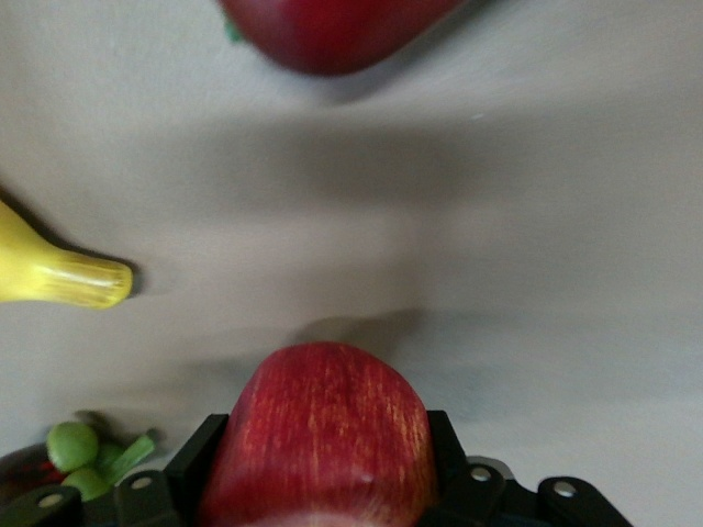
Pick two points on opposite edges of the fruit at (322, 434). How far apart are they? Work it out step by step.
Real span ≈ 6.0 cm
Endpoints: (224, 434), (428, 434)
Apparent span = 428 − 224 = 204 px
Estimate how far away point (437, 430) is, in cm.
13.7
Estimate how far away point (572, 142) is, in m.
0.129
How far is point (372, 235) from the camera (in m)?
0.144
